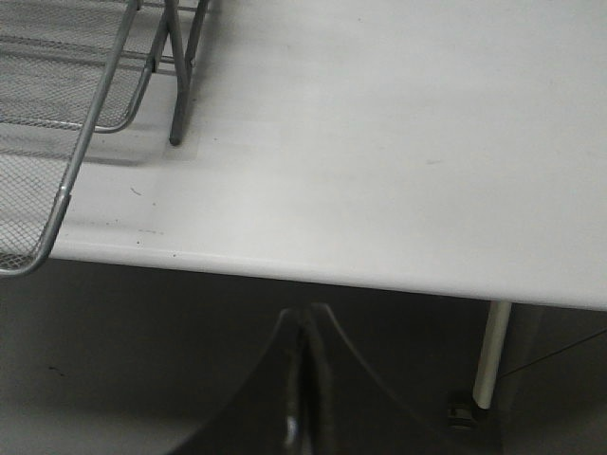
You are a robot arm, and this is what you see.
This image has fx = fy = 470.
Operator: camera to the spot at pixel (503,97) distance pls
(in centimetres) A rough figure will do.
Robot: 49 centimetres
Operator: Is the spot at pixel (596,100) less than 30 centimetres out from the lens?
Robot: nope
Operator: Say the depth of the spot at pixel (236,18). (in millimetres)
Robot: 524 millimetres
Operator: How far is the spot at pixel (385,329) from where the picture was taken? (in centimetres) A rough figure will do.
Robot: 110 centimetres
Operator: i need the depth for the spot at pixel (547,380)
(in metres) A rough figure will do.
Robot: 0.77 metres
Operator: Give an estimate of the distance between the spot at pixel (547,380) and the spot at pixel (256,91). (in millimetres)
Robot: 668 millimetres
